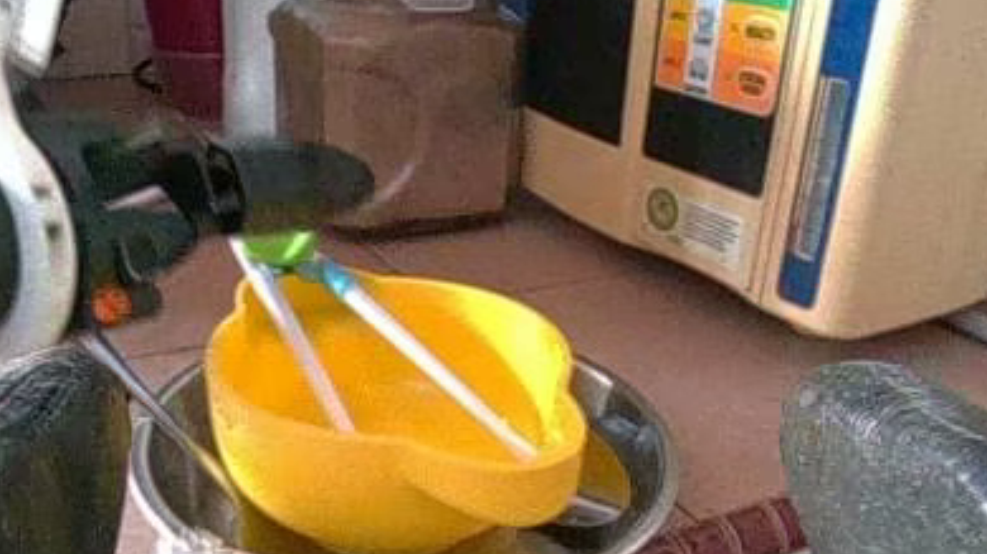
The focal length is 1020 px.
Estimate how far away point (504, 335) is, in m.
0.328
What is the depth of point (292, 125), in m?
0.548
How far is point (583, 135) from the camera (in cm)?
49.7
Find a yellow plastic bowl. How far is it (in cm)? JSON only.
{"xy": [396, 489], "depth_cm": 26.1}
